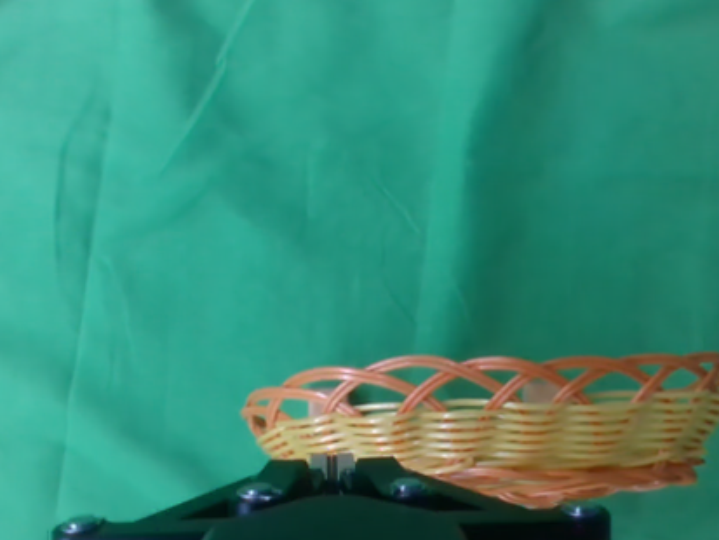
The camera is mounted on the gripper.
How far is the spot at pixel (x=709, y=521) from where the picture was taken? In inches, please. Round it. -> Depth: 18 inches.
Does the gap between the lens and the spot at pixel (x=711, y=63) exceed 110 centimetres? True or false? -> False
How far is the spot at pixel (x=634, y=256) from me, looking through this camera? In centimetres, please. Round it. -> Somewhere near 44 centimetres.
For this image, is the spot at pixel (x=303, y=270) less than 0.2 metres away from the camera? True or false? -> False
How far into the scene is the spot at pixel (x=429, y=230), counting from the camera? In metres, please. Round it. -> Around 0.44 metres.
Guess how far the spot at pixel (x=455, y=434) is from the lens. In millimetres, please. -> 305 millimetres, roughly.
